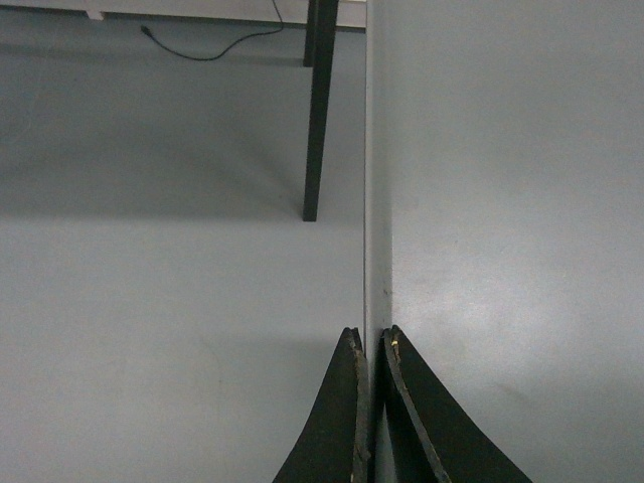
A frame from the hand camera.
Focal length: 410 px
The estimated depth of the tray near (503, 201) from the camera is five inches.
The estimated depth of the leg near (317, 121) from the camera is thirty-three inches.
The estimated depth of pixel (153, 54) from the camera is fifty inches.
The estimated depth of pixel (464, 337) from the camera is four inches.
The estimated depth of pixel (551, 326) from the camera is four inches.
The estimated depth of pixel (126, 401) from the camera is thirty-four inches.
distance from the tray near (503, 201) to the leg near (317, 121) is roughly thirty inches
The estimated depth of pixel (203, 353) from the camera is thirty-six inches.
